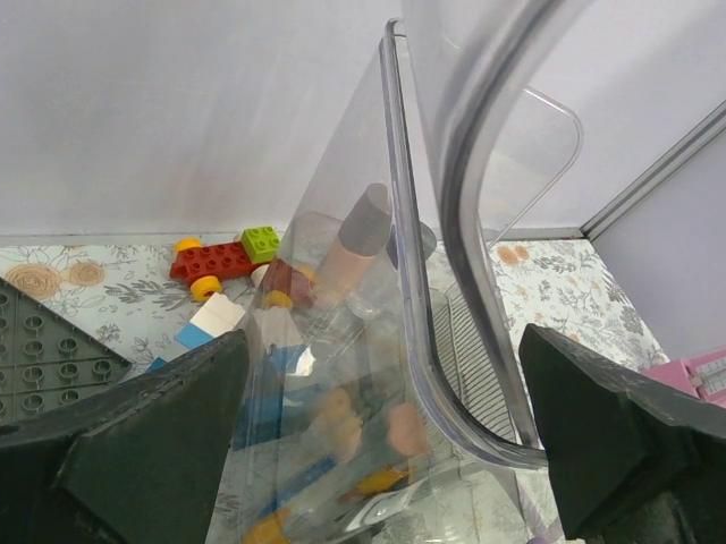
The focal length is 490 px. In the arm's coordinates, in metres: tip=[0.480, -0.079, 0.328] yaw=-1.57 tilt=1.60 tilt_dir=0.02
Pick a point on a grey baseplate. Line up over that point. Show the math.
Grey baseplate: at (0, 351)
Spot straight below the gripper: below the picture
Gap right in the picture ≈ -0.183 m
Gap up in the picture ≈ 0.116 m
Picture right, in the arm's axes = (cos(yaw), sin(yaw)) = (cos(-1.57), sin(-1.57)) = (0.001, -1.000)
Picture up, in the arm's axes = (-sin(yaw), cos(yaw)) = (1.000, 0.001)
Move = gap right × picture right + gap up × picture up = -0.183 × (0.001, -1.000) + 0.116 × (1.000, 0.001) = (0.116, 0.183) m
Goal = tip + move = (0.480, -0.079) + (0.116, 0.183) = (0.596, 0.104) m
Distance to move = √(0.116² + 0.183²) = 0.217 m
Already lined up (within 0.02 m)? 0.217 ≥ 0.02, so no
